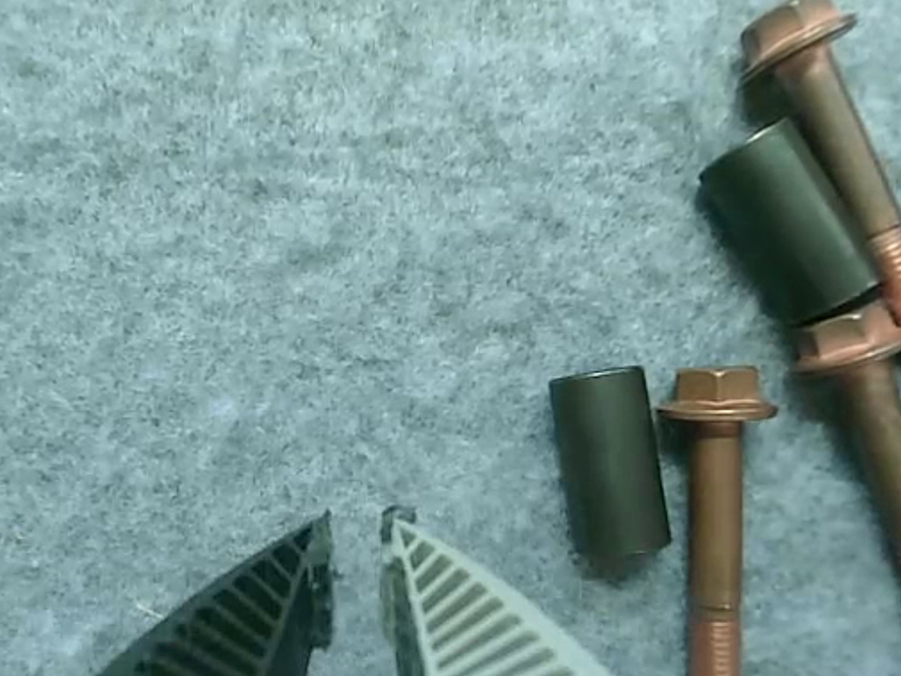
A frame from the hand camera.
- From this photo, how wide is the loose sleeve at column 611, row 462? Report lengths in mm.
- 17 millimetres
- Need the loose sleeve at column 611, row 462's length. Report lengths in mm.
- 34 millimetres
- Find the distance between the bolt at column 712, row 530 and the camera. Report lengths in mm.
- 150 millimetres
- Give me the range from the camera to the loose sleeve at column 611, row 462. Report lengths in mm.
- 146 millimetres
